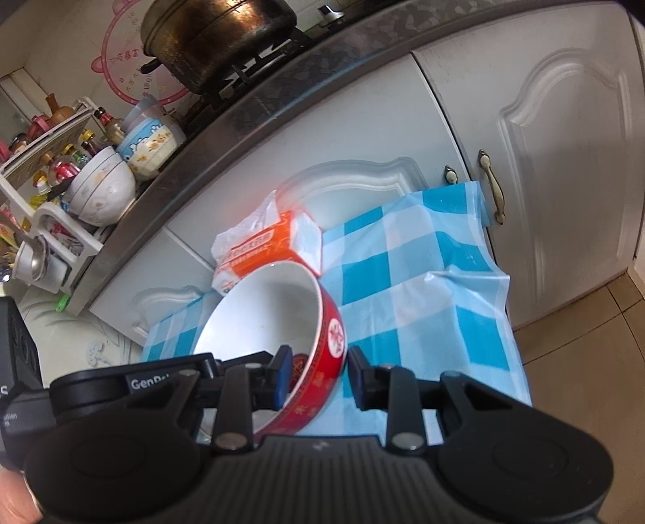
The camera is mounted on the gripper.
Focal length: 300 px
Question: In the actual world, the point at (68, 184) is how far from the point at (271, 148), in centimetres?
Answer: ~34.5 cm

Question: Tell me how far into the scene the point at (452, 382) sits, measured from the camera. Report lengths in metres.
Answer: ~0.081 m

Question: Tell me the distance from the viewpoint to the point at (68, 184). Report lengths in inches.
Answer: ~13.3 in

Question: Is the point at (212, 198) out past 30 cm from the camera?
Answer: yes

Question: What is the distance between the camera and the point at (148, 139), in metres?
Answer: ~0.458 m

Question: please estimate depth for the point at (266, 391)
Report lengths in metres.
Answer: ~0.096 m

